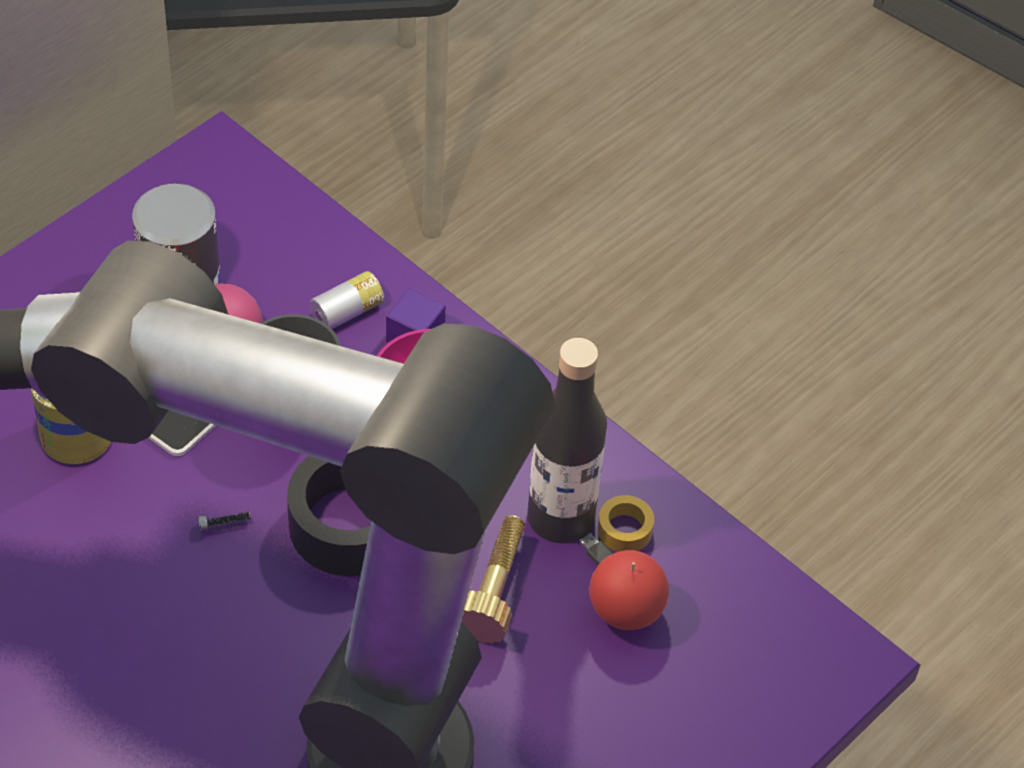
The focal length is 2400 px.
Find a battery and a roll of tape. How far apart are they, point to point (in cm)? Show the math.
Battery: pixel (347, 300), depth ≈ 221.2 cm
Roll of tape: pixel (628, 509), depth ≈ 211.0 cm
Gap across the image ≈ 31.5 cm
Depth gap = 221.2 − 211.0 = 10.2 cm
Straight-line distance = √(gap across the image² + depth gap²) = √(31.5² + 10.2²) = 33.1 cm
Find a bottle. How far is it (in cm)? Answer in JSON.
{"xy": [569, 451], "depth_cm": 198.7}
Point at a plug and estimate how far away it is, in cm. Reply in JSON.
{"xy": [595, 548], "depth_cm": 208.5}
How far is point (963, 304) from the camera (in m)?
3.357
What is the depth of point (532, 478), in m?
2.055
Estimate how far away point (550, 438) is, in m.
1.987
